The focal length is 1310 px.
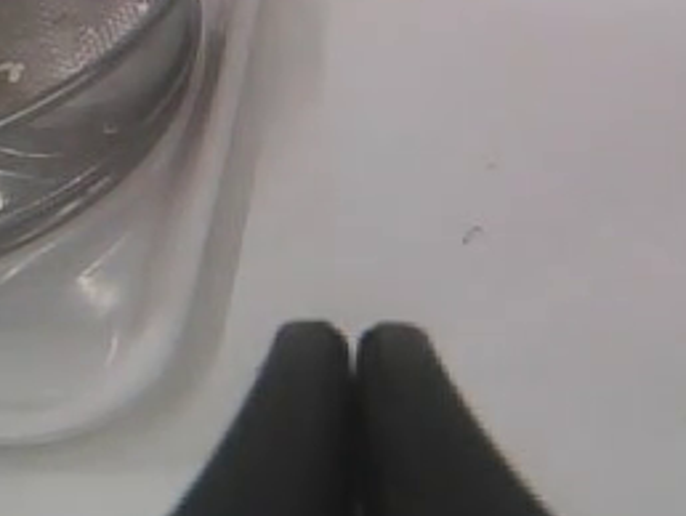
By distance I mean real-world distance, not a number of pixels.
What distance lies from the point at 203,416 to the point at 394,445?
0.730ft

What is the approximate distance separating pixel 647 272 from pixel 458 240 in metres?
0.05

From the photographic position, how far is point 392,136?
37.9 centimetres

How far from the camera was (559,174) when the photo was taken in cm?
36.4

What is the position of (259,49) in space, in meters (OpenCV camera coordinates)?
(-0.027, -0.066, 0.412)

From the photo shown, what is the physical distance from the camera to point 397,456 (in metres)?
0.10

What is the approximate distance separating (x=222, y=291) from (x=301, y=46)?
10.5cm

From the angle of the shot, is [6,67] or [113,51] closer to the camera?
[113,51]

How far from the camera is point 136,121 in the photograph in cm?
36.7

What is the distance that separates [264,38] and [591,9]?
0.11 meters

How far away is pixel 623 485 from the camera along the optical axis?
294 mm

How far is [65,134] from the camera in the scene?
1.129ft

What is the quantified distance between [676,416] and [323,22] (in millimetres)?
179

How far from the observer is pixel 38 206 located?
0.35m

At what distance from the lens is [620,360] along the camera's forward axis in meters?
0.32

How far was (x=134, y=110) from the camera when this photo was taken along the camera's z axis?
364mm

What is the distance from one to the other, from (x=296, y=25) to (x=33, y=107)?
0.378ft

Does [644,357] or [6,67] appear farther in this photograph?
[6,67]

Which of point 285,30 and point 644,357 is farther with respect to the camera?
point 285,30

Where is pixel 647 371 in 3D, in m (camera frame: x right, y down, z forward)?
(0.071, 0.026, 0.316)

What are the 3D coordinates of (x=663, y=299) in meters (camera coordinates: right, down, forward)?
(0.079, 0.010, 0.331)
